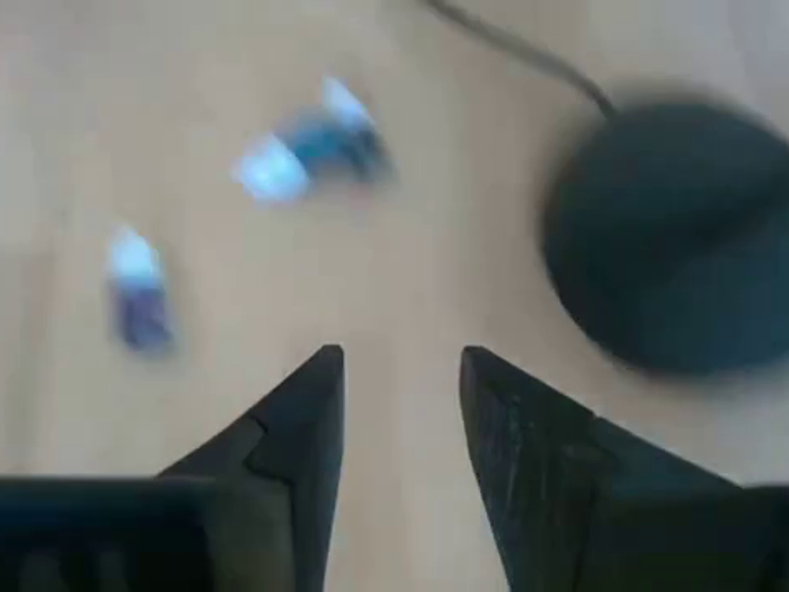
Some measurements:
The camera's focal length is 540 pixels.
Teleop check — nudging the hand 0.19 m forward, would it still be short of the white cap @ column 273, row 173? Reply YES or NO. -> NO.
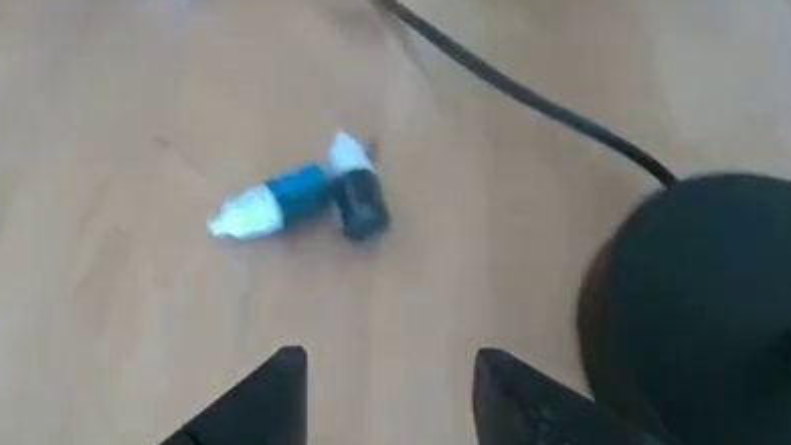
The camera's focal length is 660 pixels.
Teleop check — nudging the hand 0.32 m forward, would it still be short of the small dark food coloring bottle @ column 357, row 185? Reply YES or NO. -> NO.
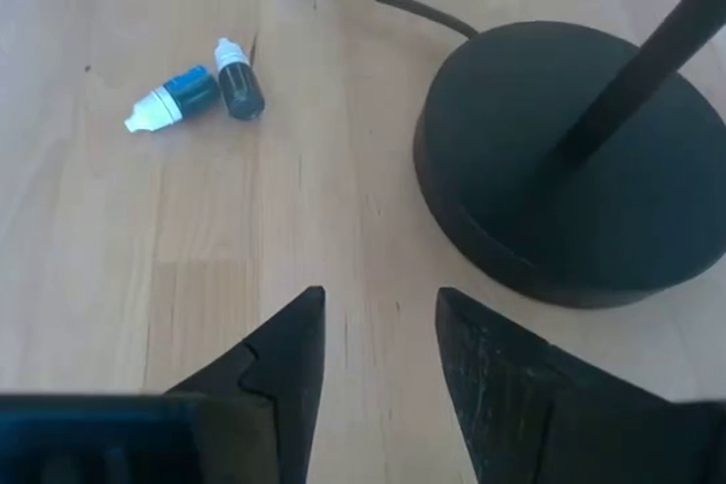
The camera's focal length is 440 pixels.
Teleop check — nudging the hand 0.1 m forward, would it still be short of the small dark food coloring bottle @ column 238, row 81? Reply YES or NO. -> YES.
